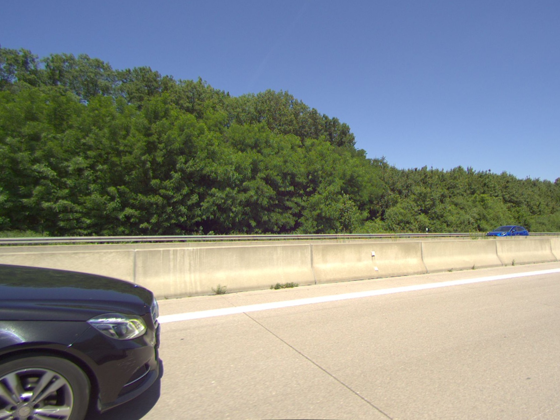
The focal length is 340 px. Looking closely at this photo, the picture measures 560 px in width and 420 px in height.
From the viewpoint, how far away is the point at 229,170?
29.5 meters

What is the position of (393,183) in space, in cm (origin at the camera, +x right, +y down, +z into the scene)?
(1696, -384, 5014)

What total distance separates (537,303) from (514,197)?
62.0 m

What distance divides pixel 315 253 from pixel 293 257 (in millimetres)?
605

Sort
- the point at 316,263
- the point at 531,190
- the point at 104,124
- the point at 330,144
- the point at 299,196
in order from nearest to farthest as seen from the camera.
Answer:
the point at 316,263, the point at 104,124, the point at 299,196, the point at 330,144, the point at 531,190

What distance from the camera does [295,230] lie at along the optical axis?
3547 cm

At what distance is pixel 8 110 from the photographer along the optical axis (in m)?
23.3

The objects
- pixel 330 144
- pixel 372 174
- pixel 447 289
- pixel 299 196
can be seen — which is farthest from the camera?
pixel 372 174

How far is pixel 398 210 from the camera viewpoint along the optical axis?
4183 centimetres

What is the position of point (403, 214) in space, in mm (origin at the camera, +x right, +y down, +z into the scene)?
(14817, 497, 40543)

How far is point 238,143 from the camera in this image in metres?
36.5

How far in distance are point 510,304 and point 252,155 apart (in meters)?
28.3

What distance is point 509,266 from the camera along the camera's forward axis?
9700mm

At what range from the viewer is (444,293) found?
20.7ft

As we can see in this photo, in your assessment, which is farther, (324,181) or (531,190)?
(531,190)

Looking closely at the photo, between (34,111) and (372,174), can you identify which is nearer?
(34,111)

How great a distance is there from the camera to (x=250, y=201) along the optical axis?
32588 millimetres

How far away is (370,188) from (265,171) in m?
19.4

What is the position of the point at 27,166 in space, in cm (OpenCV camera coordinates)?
(-1628, -273, 2356)

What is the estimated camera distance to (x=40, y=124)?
24.2 meters

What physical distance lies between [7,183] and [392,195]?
1558 inches

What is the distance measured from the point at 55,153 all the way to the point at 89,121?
3.05m

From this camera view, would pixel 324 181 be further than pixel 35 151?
Yes
